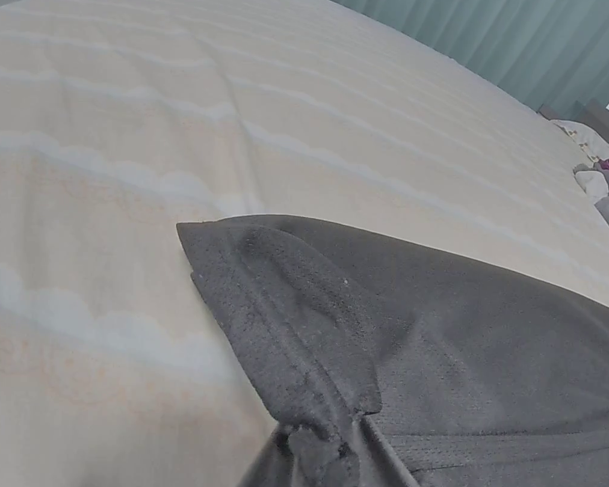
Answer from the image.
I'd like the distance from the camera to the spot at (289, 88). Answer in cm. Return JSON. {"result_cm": 26.6}
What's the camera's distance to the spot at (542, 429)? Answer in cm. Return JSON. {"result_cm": 11.7}
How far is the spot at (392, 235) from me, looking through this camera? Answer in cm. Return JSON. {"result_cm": 18.0}
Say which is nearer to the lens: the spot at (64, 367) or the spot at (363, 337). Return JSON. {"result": "spot at (64, 367)"}
